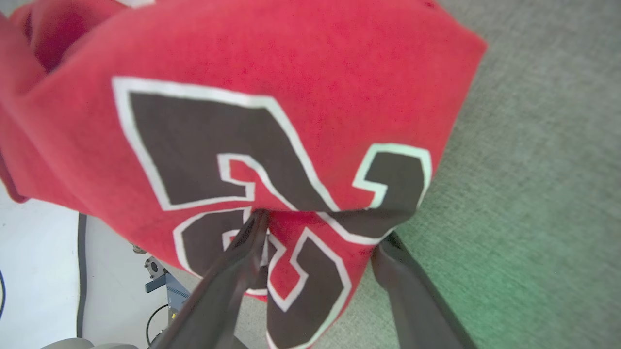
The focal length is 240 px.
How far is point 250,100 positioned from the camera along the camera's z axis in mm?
61

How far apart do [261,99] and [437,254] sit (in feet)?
0.245

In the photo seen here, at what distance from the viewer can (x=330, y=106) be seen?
6.0 cm

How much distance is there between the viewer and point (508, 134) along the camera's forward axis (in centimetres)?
6.5

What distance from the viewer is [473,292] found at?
0.079 metres

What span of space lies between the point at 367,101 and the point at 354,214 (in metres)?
0.036

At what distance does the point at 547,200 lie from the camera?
0.065 meters

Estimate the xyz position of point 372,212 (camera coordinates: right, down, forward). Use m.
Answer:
(0.019, 0.012, 0.075)

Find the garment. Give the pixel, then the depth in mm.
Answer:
[310,63], 61 mm

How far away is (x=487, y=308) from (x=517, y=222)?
0.032 m

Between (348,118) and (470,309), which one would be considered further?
(470,309)

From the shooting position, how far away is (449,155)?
7.2cm

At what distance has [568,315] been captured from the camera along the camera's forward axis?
0.226ft

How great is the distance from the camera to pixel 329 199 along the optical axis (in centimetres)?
7.1

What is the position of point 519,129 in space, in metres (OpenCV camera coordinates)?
(0.057, -0.012, 0.063)

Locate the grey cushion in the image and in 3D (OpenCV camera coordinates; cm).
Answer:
(533,252), at (6.6, 2.3, 6.9)
